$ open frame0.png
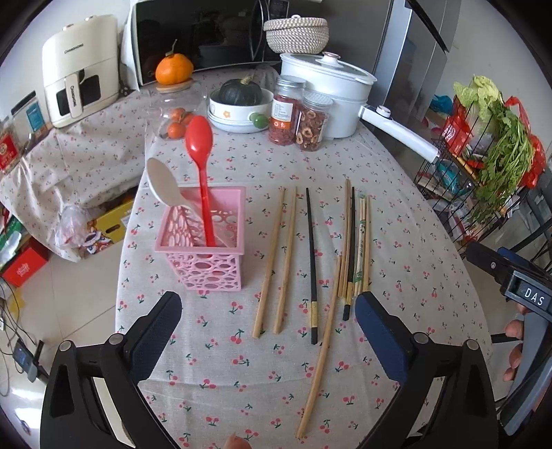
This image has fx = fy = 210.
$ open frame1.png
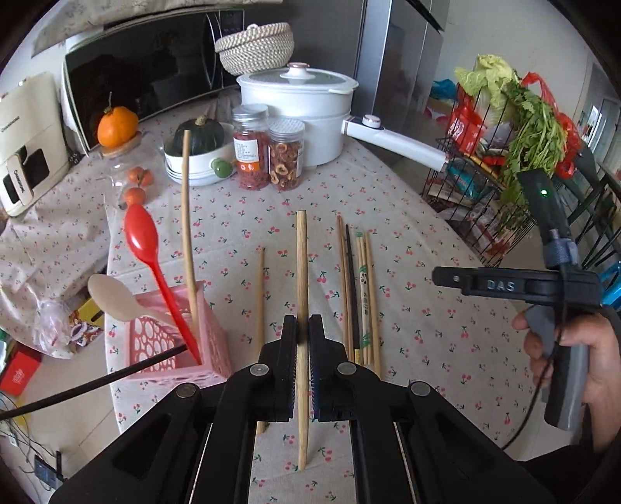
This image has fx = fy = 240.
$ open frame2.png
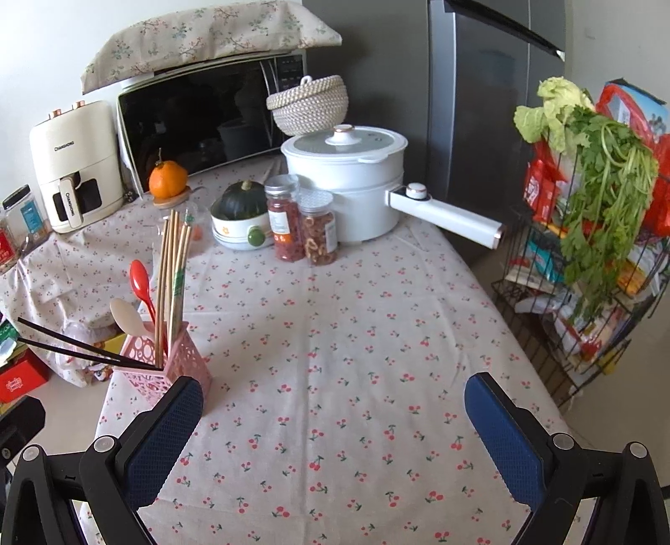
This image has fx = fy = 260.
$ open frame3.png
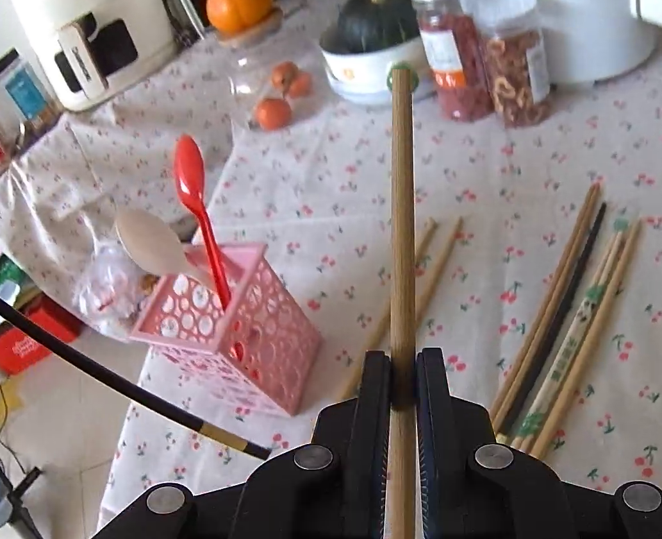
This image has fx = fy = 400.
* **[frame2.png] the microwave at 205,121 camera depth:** 0.598 m
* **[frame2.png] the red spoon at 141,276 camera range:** 0.297 m
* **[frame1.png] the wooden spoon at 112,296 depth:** 0.143 m
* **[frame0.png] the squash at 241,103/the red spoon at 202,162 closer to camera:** the red spoon
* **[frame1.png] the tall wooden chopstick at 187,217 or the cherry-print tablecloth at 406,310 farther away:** the cherry-print tablecloth
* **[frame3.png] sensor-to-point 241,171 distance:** 0.537 m
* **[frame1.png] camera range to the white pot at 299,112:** 0.344 m
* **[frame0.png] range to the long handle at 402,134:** 0.371 m
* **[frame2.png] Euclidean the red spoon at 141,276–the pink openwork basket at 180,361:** 0.104 m
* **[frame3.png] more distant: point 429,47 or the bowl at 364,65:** the bowl at 364,65
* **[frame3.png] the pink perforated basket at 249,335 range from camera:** 0.279 m
